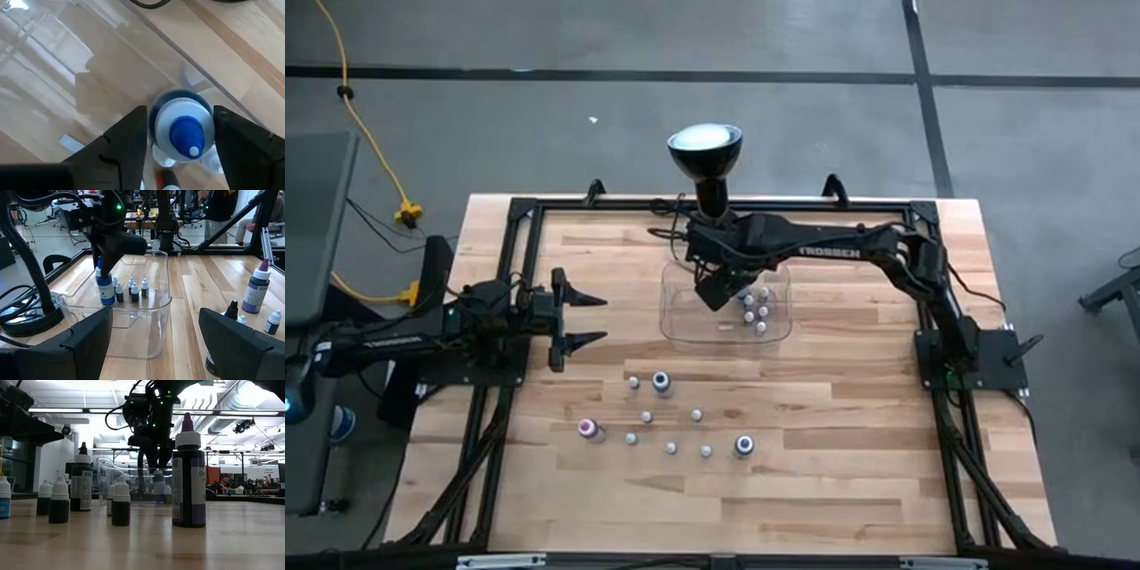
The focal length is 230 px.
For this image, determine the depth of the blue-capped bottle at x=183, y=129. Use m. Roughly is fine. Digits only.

0.09

